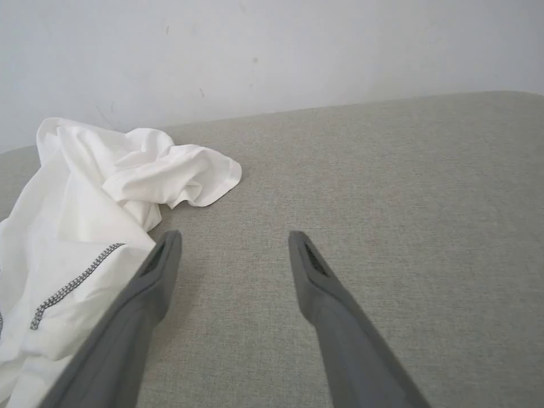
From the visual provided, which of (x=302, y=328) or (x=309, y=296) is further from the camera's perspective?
(x=302, y=328)

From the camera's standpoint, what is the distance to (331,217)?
0.28m

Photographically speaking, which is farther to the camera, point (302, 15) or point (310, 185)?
point (302, 15)

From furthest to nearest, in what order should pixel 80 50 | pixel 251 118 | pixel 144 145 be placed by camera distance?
pixel 80 50, pixel 251 118, pixel 144 145

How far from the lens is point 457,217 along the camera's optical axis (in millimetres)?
264

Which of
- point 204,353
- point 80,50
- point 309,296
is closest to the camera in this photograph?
point 309,296

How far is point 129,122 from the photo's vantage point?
636 millimetres

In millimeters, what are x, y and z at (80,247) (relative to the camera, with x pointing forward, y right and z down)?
(204, -152, 35)

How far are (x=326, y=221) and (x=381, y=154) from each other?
0.12m

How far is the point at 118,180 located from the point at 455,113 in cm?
42.2

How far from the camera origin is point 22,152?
0.50 meters

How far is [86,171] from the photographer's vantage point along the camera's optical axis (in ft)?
0.95

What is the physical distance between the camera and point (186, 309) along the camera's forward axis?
0.748 ft

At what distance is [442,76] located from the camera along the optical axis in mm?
538

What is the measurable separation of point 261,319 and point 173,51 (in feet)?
1.70

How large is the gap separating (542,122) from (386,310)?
33.3 cm

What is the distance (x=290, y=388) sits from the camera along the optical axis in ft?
0.63

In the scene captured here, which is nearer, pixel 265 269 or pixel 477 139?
pixel 265 269

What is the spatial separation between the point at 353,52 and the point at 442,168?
12.19 inches

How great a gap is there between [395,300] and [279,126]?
0.28 m

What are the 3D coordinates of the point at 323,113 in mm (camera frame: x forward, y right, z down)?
(429, 75, -135)

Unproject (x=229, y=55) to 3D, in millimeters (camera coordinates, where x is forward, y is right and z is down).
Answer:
(520, -80, -280)

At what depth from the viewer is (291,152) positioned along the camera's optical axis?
0.36 m
